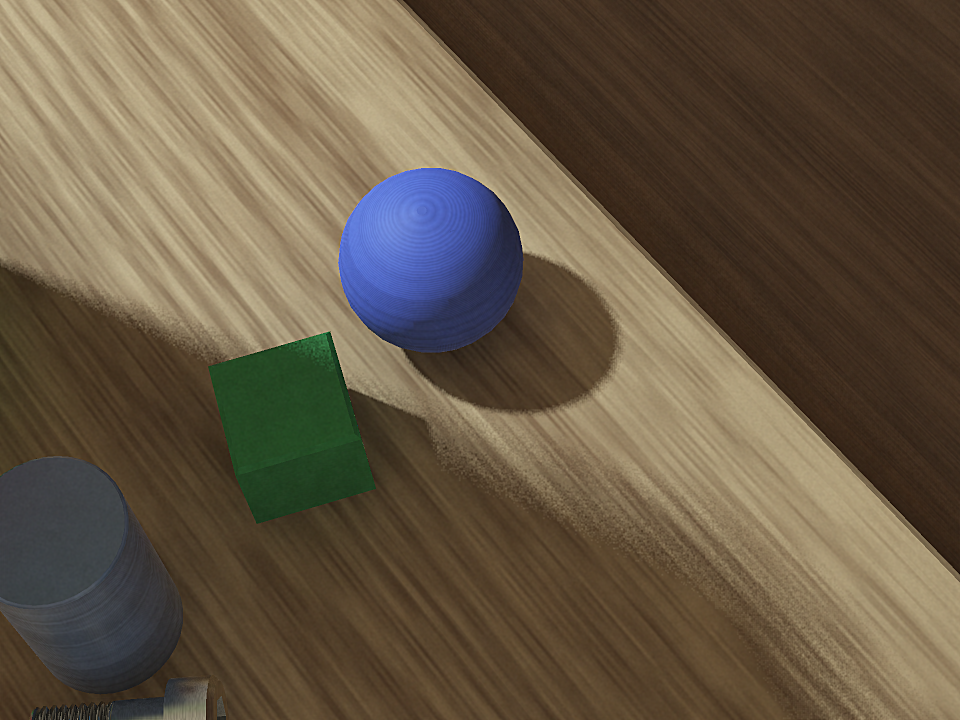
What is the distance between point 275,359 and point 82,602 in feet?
0.231

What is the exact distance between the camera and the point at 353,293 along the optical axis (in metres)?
0.404

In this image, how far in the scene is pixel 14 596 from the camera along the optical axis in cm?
35.1

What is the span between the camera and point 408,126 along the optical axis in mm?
455

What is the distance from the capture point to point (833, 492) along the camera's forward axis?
40.2 centimetres

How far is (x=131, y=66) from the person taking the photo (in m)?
0.469

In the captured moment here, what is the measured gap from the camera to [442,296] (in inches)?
15.56

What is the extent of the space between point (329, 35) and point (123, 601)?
16.7cm

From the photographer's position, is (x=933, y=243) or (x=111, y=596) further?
(x=933, y=243)

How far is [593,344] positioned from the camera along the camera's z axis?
423 millimetres

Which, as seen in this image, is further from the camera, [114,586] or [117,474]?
[117,474]

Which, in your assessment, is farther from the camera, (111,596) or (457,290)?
(457,290)

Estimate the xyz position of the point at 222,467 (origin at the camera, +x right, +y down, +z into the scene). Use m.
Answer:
(-0.056, 0.023, 0.416)

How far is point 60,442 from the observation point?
42.1cm

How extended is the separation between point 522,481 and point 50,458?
10.1 cm

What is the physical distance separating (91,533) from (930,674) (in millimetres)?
167

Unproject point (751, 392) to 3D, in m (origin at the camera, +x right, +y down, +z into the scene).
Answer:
(0.059, 0.007, 0.415)
